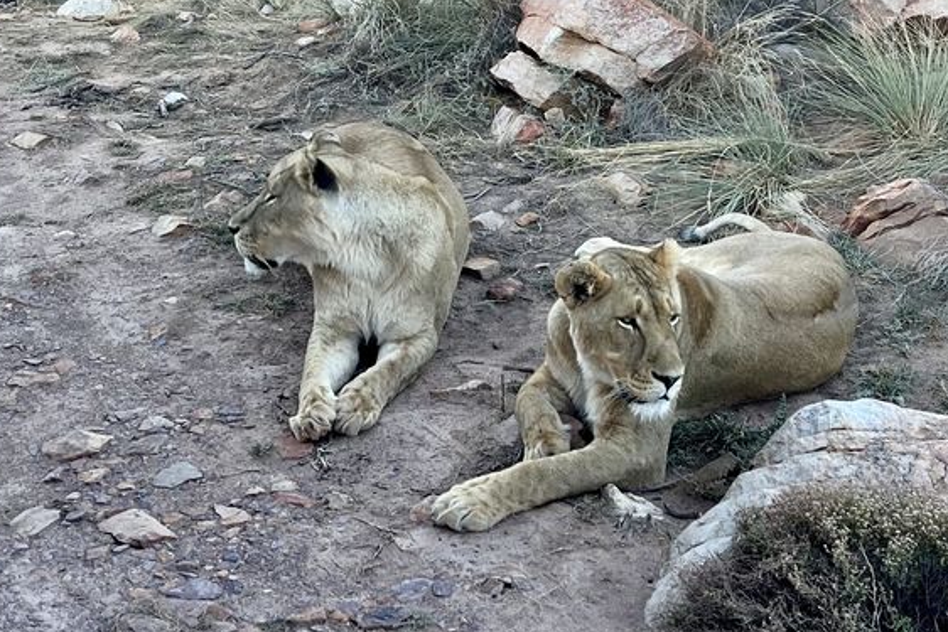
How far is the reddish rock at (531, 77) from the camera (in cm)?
753.7
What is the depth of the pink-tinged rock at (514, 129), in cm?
737.5
